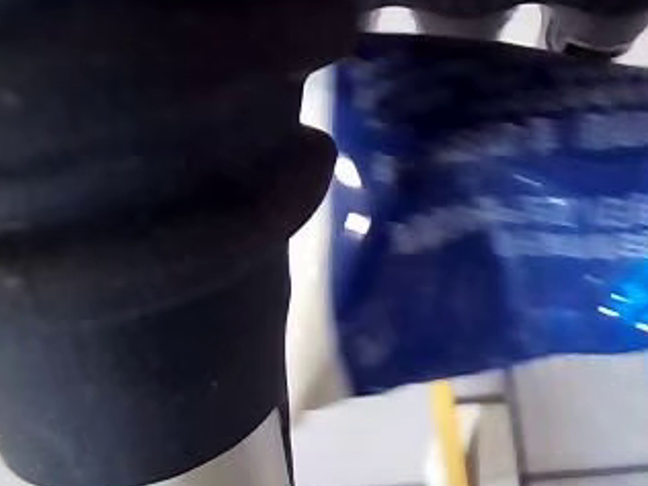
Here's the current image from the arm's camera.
Query: How much distance lies between the surface at (185,480) and the surface at (146,370), point to point? Measure in inches. Leave out the unit.
Result: 0.7
Query: Which is farther out, the surface at (409,433) or the surface at (275,366)?
Result: surface at (409,433)
Query: The surface at (384,50) nearer to the lens than the surface at (277,52)?
Result: No
Query: What distance separates the surface at (146,370) from the camera? Measure in inches. Leave out the unit.
Result: 2.5
Query: Guess how far the surface at (99,89) is from the lens. Measure in inches. Leave out the unit.
Result: 1.9
Query: How far apart are the surface at (99,89) and the surface at (384,50) in real space, point to point? Measure in inches. Leave out the unit.
Result: 2.2
Query: Is the surface at (185,480) in excess of 5 inches from the lens?
Result: No
Query: What is the Euclidean distance between the surface at (409,433) and the surface at (275,366)? Measure in inches. Leave out the unit.
Result: 19.0
